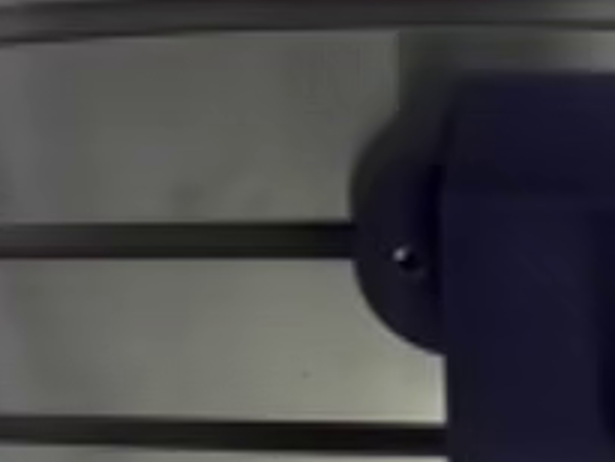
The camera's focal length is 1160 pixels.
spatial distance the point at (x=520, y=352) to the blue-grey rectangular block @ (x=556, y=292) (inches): 0.4
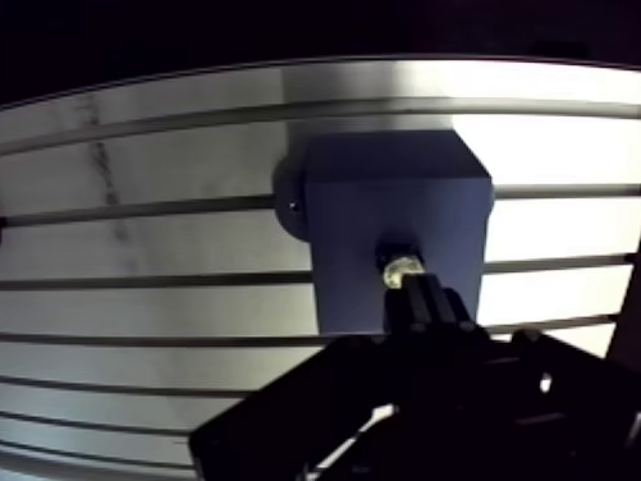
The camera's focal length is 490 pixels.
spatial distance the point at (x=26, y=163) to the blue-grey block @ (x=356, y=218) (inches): 8.2
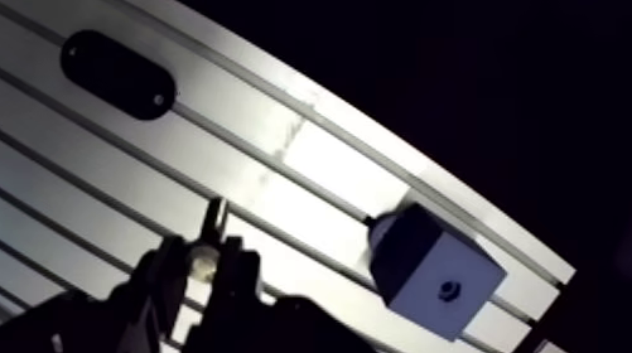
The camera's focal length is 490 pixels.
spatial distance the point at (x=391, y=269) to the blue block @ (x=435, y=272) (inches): 1.6
